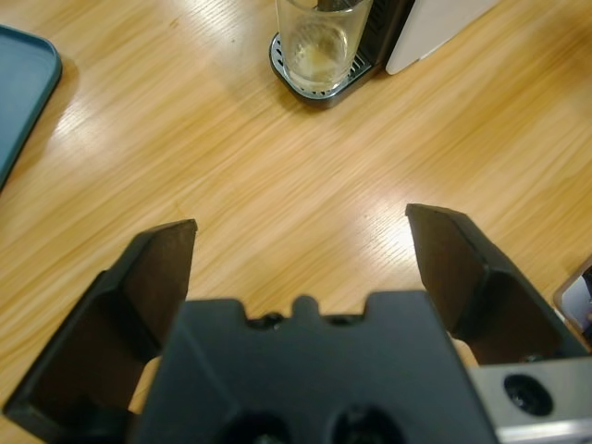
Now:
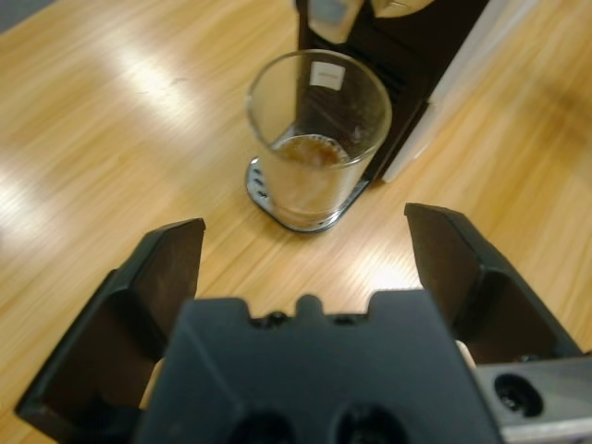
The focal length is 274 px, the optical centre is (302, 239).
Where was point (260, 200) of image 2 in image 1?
[280, 68]
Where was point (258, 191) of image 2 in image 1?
[278, 60]
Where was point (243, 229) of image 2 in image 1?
[263, 95]
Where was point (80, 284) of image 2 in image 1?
[137, 116]
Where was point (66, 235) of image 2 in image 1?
[127, 78]
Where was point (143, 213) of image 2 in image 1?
[187, 69]
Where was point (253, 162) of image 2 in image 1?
[279, 34]
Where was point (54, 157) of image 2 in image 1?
[120, 15]
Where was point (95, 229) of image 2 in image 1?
[150, 77]
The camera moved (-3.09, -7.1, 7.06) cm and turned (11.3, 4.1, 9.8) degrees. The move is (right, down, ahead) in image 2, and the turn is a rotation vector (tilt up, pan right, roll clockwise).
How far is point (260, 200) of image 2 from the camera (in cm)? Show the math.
Match in image 1: (280, 68)
Lens distortion: small
With the camera's turn undone = (280, 68) rotated by (-11.3, -4.1, -9.8) degrees = (241, 141)
Parallax in y = 141 - 200 = -59 px
Pixels from centre = 141 - 239 = -98 px
Depth = (focal length × move down - pixels from centre × move ahead) / parallax = (274 × (-7.1) - (-98) × 7.06) / (-59) = (-1945.4 - (-691.88)) / (-59) = -1253.52 / (-59) = 21.2 cm
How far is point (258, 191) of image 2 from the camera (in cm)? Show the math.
Match in image 1: (278, 60)
Lens distortion: small
With the camera's turn undone = (278, 60) rotated by (-11.3, -4.1, -9.8) degrees = (238, 135)
Parallax in y = 135 - 191 = -56 px
Pixels from centre = 135 - 239 = -104 px
Depth = (focal length × move down - pixels from centre × move ahead) / parallax = (274 × (-7.1) - (-104) × 7.06) / (-56) = (-1945.4 - (-734.24)) / (-56) = -1211.16 / (-56) = 21.6 cm
